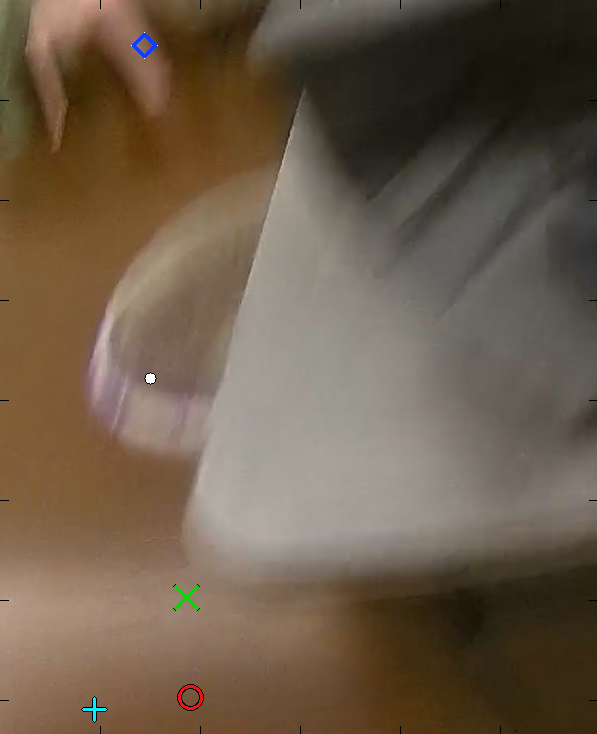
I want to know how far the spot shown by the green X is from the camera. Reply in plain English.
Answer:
The spot shown by the green X sits 76.8 cm from the camera.
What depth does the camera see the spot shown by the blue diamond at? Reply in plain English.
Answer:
From the lens, the spot shown by the blue diamond is about 173.6 cm away.
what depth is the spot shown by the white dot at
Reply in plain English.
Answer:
The depth at the spot shown by the white dot is 64.2 cm.
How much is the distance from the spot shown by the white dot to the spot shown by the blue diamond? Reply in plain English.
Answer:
The Euclidean distance from the spot shown by the white dot to the spot shown by the blue diamond measures 135.0 cm.
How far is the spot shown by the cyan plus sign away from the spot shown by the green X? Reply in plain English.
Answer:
Taking depth into account, the spot shown by the cyan plus sign and the spot shown by the green X are 15.1 cm apart.
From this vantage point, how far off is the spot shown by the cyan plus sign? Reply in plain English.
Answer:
In this image, the depth of the spot shown by the cyan plus sign is roughly 70.3 cm.
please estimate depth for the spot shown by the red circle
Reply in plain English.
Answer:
The estimated depth of the spot shown by the red circle from the camera is 68.4 cm.
